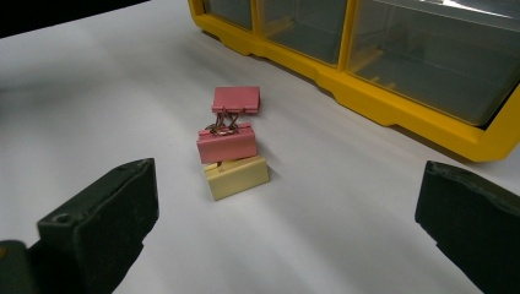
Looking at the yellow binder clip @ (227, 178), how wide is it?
0.022m
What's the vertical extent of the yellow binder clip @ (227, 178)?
0.020m
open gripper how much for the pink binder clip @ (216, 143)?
0.025m
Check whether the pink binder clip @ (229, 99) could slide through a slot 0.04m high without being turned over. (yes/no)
yes
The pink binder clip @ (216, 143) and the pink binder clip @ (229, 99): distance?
0.067m
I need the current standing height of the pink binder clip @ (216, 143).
0.029m
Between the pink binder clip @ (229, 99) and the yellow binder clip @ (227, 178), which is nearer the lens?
the yellow binder clip
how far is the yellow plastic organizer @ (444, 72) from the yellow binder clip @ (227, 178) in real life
0.165m
